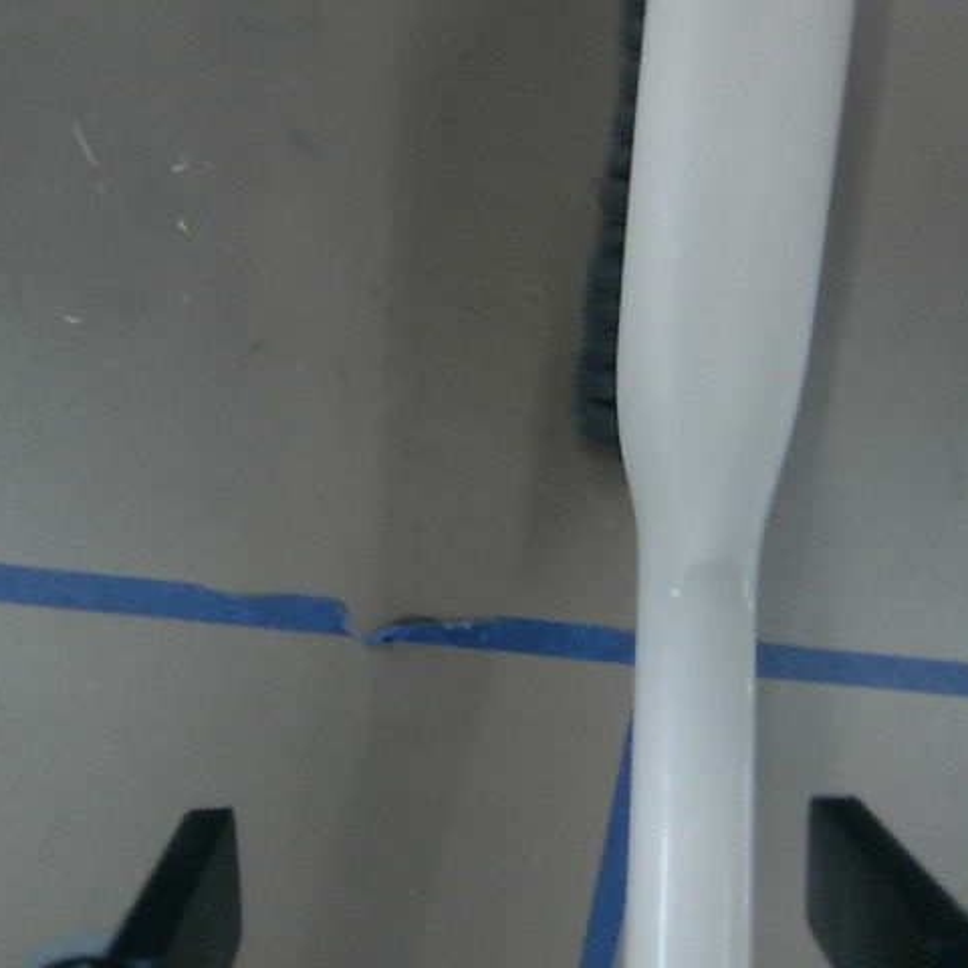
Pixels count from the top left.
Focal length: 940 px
* **Image-frame vertical shift to point the gripper at the brush handle:** up
* **the brush handle offset left or right of the jaws (m; count right as positive):** +0.042
* **fingers to the brush handle forward along the approach axis (m):** 0.028
